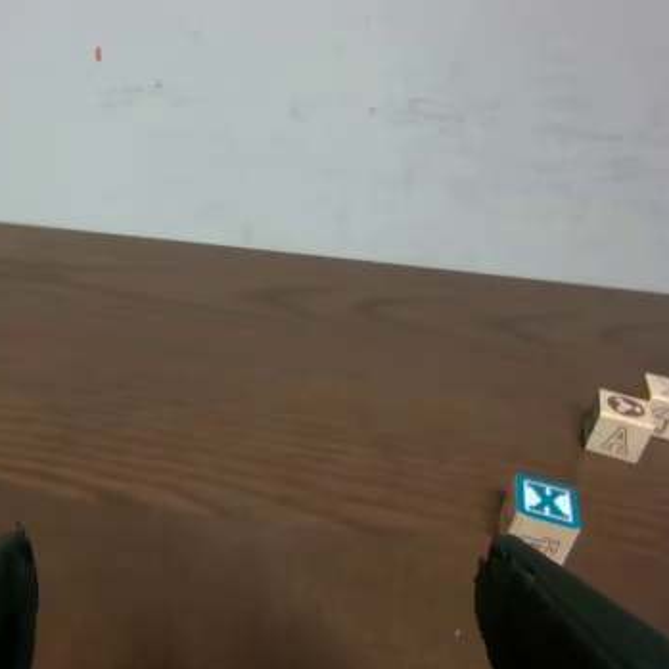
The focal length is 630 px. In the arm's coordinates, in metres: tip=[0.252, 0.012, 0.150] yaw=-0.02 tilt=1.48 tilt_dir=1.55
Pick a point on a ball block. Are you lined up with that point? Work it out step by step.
Ball block: at (543, 518)
Spot straight below the gripper: below the image
Gap right in the image ≈ 0.146 m
Gap up in the image ≈ 0.145 m
Image right, in the arm's axes = (cos(yaw), sin(yaw)) = (cos(-0.02), sin(-0.02)) = (1.000, -0.020)
Image up, in the arm's axes = (-sin(yaw), cos(yaw)) = (0.020, 1.000)
Move = gap right × image right + gap up × image up = 0.146 × (1.000, -0.020) + 0.145 × (0.020, 1.000) = (0.149, 0.142) m
New position = tip + move = (0.252, 0.012) + (0.149, 0.142) = (0.401, 0.154) m
Length of the move = √(0.149² + 0.142²) = 0.206 m
Lined up (within 0.02 m)? 0.206 ≥ 0.02, so no
